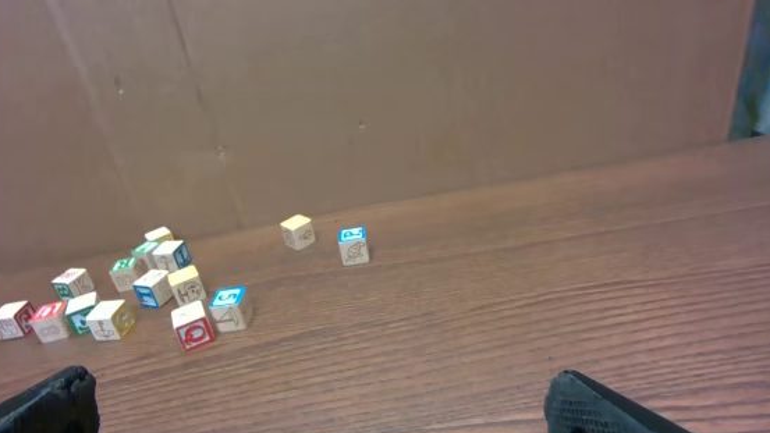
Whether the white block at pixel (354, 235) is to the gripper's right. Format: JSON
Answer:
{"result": true}
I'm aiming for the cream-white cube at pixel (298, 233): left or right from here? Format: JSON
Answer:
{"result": "left"}
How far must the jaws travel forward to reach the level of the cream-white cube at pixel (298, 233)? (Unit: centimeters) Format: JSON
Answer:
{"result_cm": 41.6}
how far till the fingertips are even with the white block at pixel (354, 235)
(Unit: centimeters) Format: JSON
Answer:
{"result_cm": 36.2}
